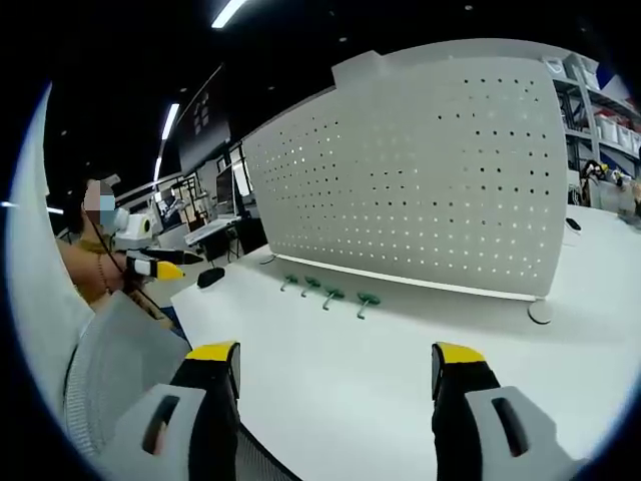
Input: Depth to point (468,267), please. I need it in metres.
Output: Approximately 0.292 m
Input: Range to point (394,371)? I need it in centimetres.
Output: Approximately 21.6 cm
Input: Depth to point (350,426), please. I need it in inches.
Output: Approximately 6.3 in
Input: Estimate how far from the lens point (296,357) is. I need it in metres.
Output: Approximately 0.268 m
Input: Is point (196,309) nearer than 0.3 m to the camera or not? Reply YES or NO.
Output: NO
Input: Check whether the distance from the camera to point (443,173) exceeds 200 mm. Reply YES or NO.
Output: YES
